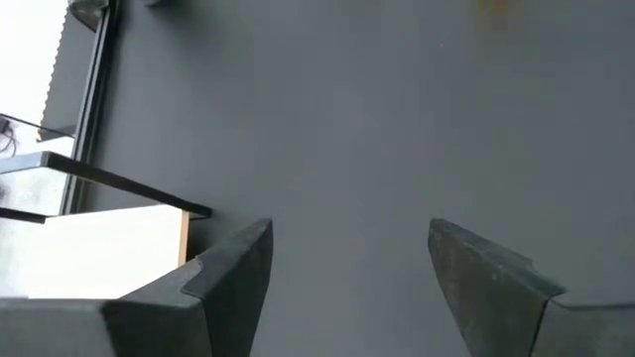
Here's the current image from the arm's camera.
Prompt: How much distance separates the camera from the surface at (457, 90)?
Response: 12.5 inches.

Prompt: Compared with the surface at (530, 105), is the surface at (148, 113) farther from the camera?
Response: Yes.

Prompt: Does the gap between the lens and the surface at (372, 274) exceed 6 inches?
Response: Yes.

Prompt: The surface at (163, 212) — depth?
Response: 12.9 inches.

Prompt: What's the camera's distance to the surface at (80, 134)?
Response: 17.7 inches.

